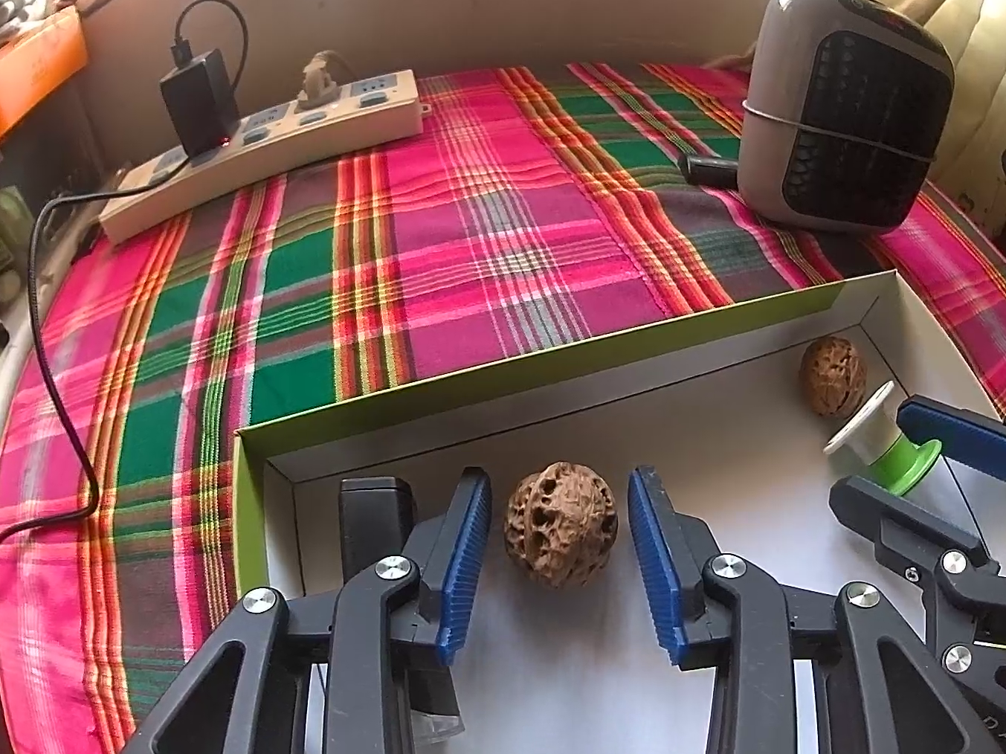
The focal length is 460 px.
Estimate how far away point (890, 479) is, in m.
0.111
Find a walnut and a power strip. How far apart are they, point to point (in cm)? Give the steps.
Walnut: pixel (559, 520), depth ≈ 10.0 cm
Power strip: pixel (378, 110), depth ≈ 23.4 cm
Offset across the image ≈ 22.0 cm
Depth offset = 23.4 - 10.0 = 13.4 cm
Straight-line distance = sqrt(offset across the image^2 + depth offset^2) = sqrt(22.0^2 + 13.4^2) = 25.8 cm
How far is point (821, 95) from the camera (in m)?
0.149
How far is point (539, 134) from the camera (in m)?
0.262
